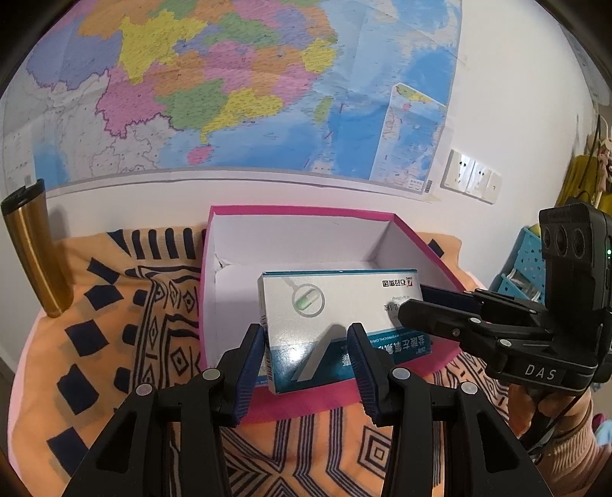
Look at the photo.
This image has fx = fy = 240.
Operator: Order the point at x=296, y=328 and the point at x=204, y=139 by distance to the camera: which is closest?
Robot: The point at x=296, y=328
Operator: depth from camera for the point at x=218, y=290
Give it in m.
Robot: About 0.311 meters
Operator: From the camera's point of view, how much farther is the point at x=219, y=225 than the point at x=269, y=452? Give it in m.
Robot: About 0.134 meters
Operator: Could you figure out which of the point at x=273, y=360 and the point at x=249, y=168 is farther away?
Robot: The point at x=249, y=168
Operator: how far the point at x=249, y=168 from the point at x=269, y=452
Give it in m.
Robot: About 0.354 meters
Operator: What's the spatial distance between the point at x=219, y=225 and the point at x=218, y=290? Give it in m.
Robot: About 0.090 meters
